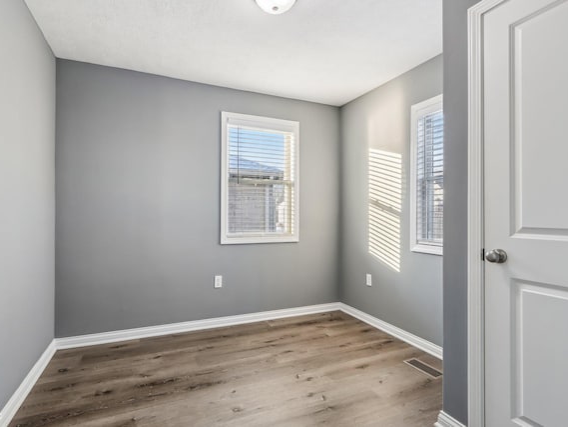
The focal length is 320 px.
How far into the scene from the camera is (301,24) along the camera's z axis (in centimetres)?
229

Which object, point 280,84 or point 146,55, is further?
point 280,84

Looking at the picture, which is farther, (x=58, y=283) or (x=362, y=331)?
(x=362, y=331)

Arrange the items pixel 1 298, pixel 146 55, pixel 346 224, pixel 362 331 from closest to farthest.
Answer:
pixel 1 298, pixel 146 55, pixel 362 331, pixel 346 224

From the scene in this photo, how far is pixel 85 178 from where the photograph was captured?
280 centimetres

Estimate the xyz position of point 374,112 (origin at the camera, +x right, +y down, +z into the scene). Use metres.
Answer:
(0.97, -1.07, 3.43)

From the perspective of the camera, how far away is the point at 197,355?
8.63 ft

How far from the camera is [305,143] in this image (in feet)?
12.4

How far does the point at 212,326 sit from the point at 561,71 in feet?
10.5

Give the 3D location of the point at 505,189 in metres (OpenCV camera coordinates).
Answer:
(0.99, -0.11, 1.46)

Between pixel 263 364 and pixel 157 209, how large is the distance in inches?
67.4

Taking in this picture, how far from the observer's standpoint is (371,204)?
11.4ft

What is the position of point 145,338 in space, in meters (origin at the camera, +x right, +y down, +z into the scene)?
(-1.31, 1.17, 2.97)

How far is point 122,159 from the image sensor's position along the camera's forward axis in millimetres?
2935

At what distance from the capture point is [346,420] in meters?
1.83

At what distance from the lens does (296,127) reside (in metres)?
3.71

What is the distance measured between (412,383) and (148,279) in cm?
239

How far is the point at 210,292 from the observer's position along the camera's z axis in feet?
10.7

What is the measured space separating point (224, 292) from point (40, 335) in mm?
1554

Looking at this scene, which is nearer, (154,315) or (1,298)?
(1,298)

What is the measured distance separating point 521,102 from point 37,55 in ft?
9.85

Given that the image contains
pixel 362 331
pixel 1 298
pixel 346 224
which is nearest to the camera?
pixel 1 298

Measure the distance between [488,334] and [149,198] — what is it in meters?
2.80
